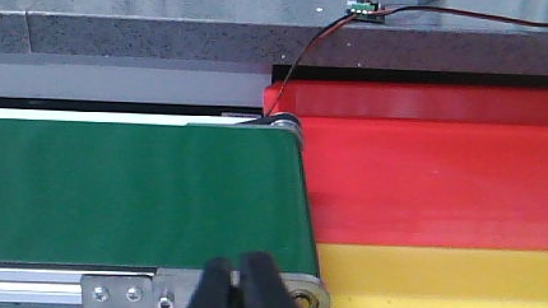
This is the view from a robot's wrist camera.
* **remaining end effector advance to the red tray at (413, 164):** 0.386 m
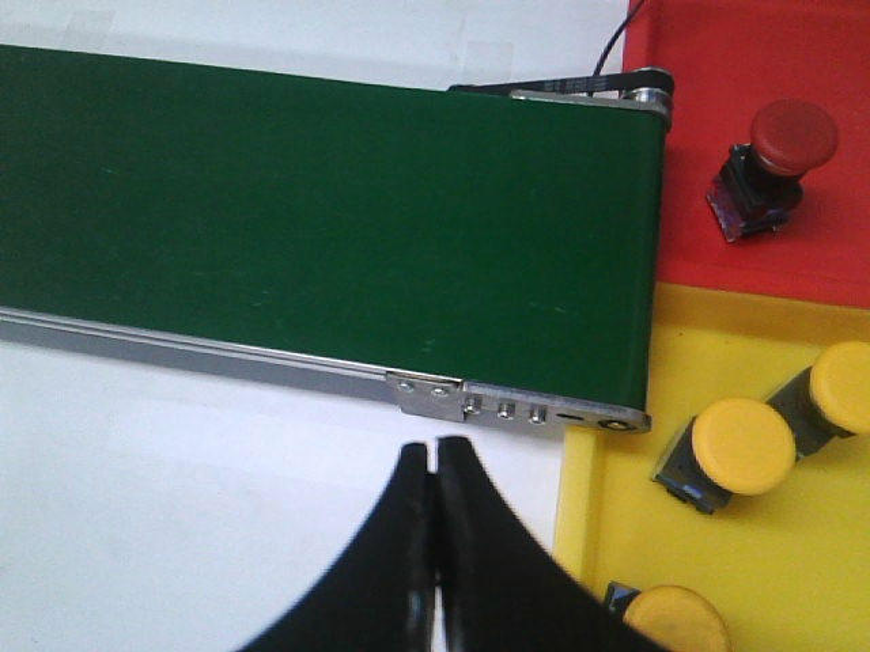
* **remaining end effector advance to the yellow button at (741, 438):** 0.132 m
